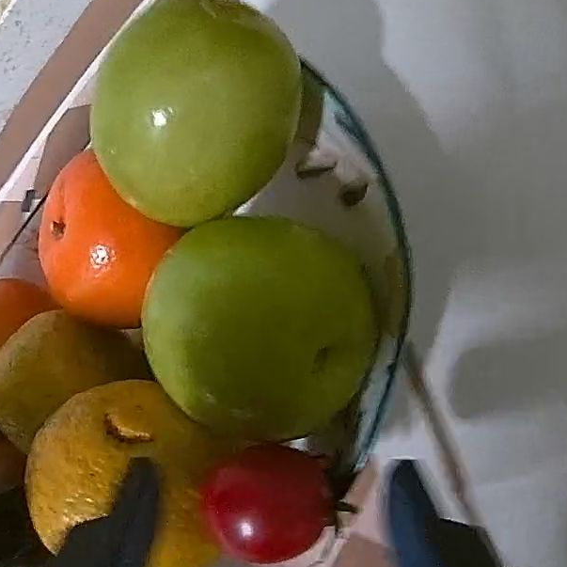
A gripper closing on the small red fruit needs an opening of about 30 mm.
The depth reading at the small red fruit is 126 mm.
